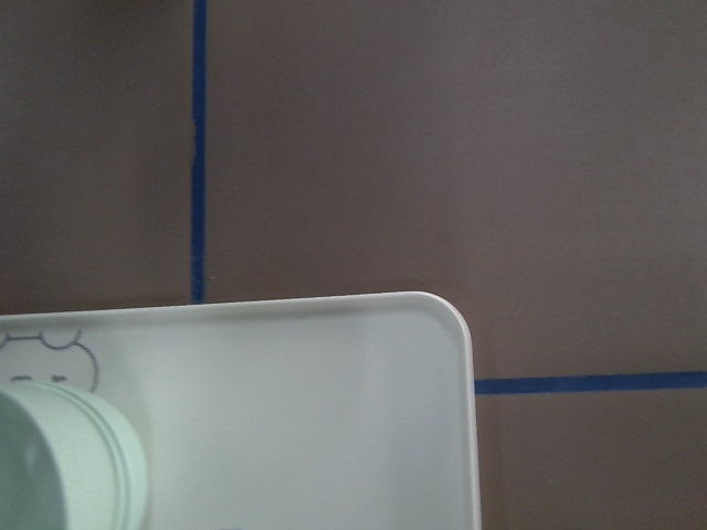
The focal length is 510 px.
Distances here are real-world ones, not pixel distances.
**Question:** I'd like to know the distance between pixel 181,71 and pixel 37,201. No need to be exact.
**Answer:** 14 cm

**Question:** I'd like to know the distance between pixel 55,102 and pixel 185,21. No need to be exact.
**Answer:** 12 cm

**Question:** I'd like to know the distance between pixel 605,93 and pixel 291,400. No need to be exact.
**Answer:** 29 cm

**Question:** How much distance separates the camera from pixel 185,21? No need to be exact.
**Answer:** 38 cm

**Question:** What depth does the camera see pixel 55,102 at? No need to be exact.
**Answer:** 38 cm

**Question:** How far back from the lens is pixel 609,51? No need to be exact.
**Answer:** 34 cm

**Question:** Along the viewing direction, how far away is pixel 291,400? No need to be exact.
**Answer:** 33 cm

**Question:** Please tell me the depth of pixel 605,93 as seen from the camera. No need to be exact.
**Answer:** 34 cm

